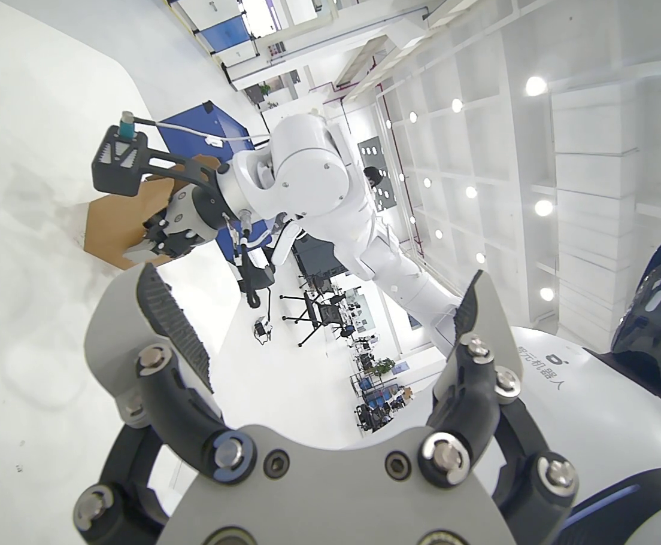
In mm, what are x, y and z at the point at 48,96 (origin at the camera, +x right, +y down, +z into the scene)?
(-375, -233, 348)

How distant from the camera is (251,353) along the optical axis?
2557 millimetres

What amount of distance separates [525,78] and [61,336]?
15.684 feet

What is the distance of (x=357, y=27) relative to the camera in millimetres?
4492

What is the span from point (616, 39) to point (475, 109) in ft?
6.651

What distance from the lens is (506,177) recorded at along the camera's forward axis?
164.63 inches

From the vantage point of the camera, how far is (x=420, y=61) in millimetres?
5085

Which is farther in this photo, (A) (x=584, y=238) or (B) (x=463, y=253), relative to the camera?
(B) (x=463, y=253)

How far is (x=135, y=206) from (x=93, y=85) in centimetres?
31.9

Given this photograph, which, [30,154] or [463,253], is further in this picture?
[463,253]

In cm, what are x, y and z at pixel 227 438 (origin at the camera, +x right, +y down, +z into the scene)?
(-2.2, 3.6, 6.2)

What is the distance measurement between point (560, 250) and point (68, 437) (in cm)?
524.4

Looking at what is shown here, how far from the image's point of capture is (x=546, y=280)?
4.524 meters

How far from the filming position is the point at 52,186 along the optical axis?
1.037ft

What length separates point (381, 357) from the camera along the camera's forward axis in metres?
6.108

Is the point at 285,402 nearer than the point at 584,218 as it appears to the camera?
Yes

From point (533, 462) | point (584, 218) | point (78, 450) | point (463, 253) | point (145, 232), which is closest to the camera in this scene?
point (533, 462)

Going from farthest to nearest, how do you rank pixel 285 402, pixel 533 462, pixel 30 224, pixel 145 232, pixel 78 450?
pixel 285 402 > pixel 145 232 > pixel 30 224 > pixel 78 450 > pixel 533 462

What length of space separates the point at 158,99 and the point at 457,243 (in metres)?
5.653

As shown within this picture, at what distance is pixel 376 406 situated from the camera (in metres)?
5.631

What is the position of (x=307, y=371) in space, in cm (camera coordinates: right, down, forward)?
(-32.5, 140.8, 408.8)

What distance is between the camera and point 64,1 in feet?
4.973

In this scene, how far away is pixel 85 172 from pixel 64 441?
33.5cm
